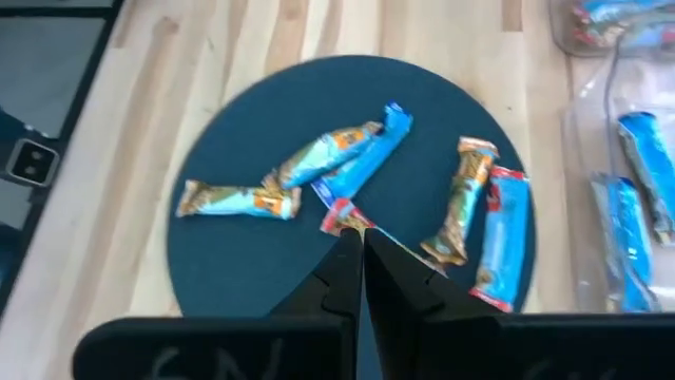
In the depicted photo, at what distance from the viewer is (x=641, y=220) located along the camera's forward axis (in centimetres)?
30.2

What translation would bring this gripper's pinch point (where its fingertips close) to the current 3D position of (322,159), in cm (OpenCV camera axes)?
(-2.4, -4.6, 24.5)

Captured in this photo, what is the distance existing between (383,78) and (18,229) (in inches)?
17.91

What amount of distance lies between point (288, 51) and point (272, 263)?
26.1 cm

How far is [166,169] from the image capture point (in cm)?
39.6

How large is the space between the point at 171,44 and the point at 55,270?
305 millimetres

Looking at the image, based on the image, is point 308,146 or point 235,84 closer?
point 308,146

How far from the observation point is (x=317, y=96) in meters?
0.401

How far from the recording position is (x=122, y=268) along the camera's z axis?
0.363 meters

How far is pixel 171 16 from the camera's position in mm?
471

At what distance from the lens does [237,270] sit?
0.346m

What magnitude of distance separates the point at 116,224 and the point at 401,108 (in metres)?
0.343

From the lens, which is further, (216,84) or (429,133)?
(216,84)

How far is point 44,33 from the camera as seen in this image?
65.28 inches

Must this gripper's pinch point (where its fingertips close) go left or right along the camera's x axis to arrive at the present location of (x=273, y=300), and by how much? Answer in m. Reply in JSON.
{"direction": "left", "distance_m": 0.070}

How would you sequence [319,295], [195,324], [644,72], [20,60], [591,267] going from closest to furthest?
[195,324], [319,295], [591,267], [644,72], [20,60]

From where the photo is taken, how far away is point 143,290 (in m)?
0.353

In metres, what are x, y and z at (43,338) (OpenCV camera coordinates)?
(-0.298, 0.155, 0.348)

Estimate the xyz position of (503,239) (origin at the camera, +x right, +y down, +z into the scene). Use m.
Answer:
(0.153, 0.047, 0.309)

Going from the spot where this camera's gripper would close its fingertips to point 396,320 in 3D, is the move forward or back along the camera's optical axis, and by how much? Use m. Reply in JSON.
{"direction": "back", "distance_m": 0.038}

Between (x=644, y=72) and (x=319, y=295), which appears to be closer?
(x=319, y=295)

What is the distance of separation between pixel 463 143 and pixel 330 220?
0.157 m

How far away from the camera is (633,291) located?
11.04 inches

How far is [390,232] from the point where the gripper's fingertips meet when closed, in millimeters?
237

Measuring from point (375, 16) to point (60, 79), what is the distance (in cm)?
174.2

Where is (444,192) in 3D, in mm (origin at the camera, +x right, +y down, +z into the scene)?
(111, 6, 347)

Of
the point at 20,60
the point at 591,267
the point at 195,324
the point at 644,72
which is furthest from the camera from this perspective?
the point at 20,60
